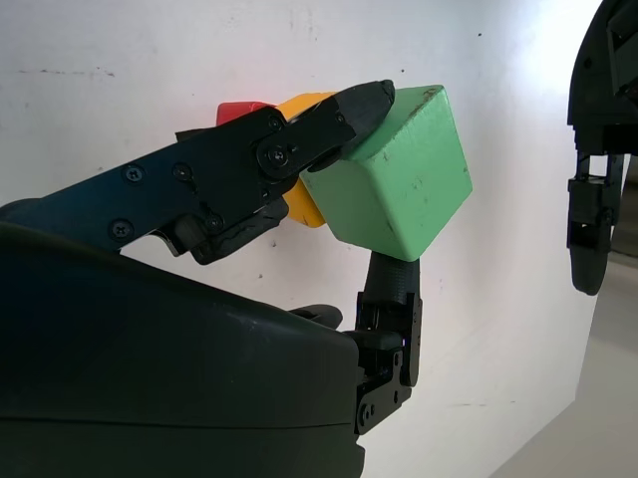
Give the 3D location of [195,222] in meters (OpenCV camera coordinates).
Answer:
(-0.027, -0.004, 0.081)

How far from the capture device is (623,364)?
935 mm

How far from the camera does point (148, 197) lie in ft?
0.239

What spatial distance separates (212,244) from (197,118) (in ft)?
0.572

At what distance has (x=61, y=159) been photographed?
20.5cm

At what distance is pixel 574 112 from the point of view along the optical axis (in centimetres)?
26.0

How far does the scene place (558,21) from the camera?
0.406 meters

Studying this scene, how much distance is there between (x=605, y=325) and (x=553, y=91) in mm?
862

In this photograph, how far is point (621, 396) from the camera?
0.866 m

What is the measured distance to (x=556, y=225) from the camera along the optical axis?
53.8cm

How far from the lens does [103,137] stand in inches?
8.33

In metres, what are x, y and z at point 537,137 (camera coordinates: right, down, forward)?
(0.242, -0.118, 0.447)

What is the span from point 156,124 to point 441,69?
0.238 m

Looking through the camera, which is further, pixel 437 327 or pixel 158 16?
pixel 437 327

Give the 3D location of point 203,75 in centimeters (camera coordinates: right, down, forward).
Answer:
(-7.2, -9.7, 22.8)

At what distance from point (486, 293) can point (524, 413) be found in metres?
0.324

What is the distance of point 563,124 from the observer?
1.549 feet

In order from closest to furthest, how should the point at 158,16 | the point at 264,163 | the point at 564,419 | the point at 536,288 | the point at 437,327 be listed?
the point at 264,163 < the point at 158,16 < the point at 437,327 < the point at 536,288 < the point at 564,419

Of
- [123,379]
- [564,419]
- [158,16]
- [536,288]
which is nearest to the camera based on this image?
[123,379]

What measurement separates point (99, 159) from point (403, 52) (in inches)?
9.05

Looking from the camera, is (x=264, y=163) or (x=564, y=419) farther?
(x=564, y=419)

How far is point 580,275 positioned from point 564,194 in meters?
0.275
